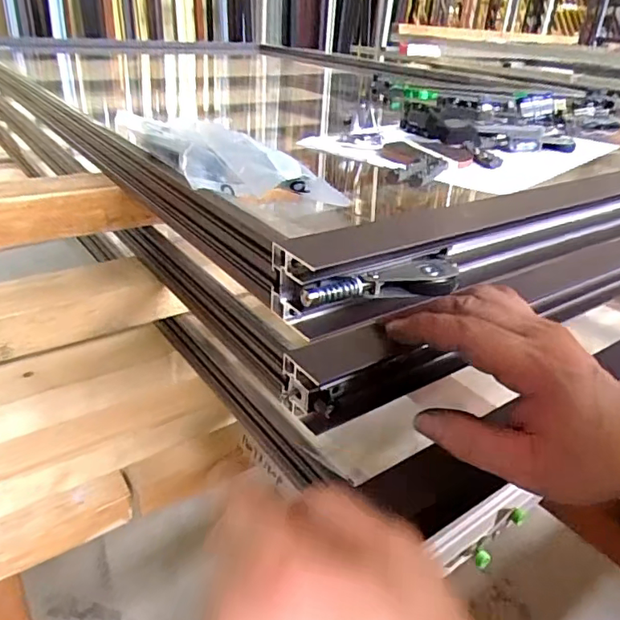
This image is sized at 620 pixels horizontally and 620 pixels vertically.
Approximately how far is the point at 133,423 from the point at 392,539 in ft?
1.257

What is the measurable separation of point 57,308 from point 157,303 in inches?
3.14

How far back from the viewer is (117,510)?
0.539m

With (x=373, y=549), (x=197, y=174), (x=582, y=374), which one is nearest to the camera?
(x=373, y=549)

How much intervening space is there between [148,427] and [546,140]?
1.616ft

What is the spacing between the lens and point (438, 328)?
0.947 ft

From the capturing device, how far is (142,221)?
0.452 metres

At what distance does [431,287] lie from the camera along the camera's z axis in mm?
260

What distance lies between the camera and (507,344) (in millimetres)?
273

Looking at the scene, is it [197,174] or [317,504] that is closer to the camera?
[317,504]

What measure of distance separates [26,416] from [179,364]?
13.2 centimetres

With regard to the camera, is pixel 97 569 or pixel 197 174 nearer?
pixel 197 174

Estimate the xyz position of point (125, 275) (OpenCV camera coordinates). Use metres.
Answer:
(-0.160, -0.030, 0.462)

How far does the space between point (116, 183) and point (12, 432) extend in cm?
22.3

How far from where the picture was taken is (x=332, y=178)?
55.4 centimetres

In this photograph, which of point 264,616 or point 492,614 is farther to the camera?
point 492,614

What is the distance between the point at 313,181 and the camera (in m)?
0.319

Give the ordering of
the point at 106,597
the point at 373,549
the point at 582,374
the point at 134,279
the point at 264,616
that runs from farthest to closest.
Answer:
the point at 106,597
the point at 134,279
the point at 582,374
the point at 373,549
the point at 264,616

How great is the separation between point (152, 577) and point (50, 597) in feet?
0.390

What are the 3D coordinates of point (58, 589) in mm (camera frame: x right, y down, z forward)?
(-309, 344, 655)

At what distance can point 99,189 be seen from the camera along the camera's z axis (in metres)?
0.435

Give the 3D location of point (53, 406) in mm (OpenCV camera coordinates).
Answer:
(-218, 82, 453)

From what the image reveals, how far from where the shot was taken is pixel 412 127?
23.27 inches
